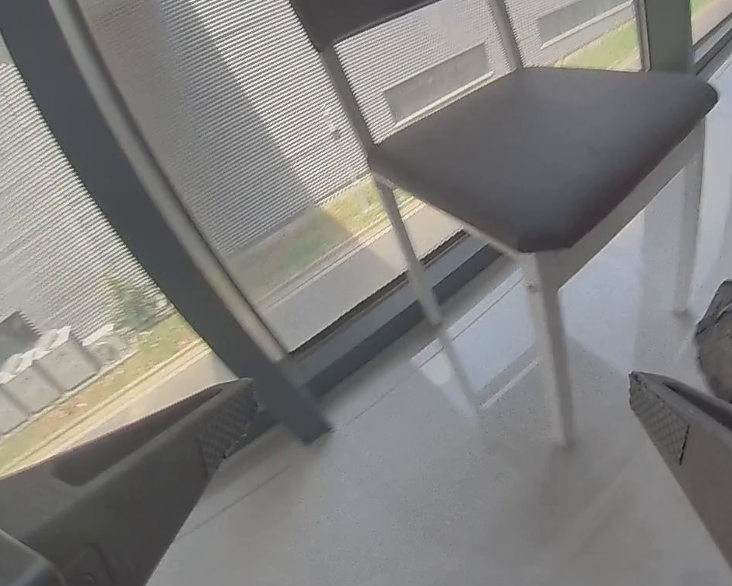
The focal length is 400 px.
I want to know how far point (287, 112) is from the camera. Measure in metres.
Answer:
roughly 0.637 metres
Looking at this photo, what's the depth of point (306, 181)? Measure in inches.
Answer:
roughly 28.1 inches
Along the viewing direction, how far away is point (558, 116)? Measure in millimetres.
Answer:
roughly 411 millimetres
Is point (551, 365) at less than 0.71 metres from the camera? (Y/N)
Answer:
Y
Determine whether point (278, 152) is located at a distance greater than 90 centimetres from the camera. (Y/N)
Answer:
N
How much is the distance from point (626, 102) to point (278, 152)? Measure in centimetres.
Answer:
roughly 54.9 centimetres
